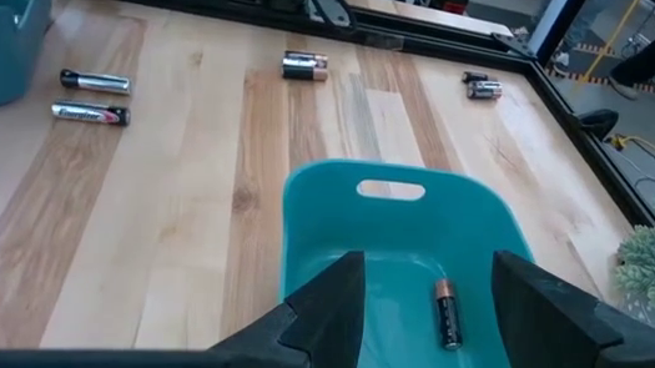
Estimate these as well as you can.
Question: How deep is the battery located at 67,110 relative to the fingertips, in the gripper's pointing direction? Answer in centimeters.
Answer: 21.6 centimeters in the pointing direction.

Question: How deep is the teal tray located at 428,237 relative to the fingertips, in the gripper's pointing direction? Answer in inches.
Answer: 7.0 inches from the fingertips.

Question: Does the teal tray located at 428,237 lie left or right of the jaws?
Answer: Right, judging by the image.

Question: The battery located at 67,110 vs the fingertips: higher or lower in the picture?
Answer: In the picture, the battery located at 67,110 appears higher than the fingertips.

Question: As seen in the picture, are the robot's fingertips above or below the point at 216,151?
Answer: In the picture, the robot's fingertips are below the point at 216,151.

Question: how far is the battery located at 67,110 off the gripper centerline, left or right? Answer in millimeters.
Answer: From here, 257 millimeters to the left.

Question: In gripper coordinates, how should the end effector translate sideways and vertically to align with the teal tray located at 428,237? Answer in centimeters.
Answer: The gripper should go 1.9 centimeters to the right and 7.6 centimeters down.

